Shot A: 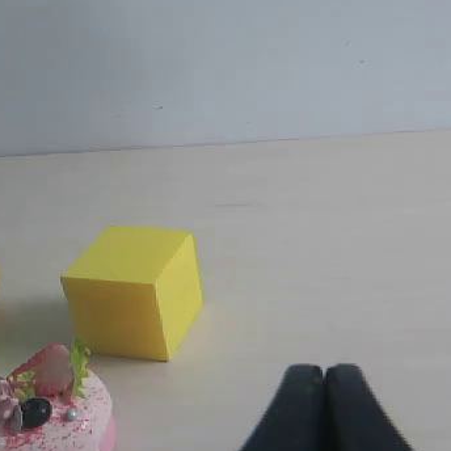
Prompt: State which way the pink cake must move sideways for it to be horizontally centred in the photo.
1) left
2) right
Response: 2) right

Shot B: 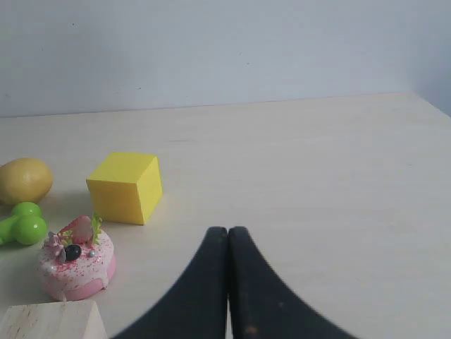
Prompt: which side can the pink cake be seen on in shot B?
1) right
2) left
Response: 2) left

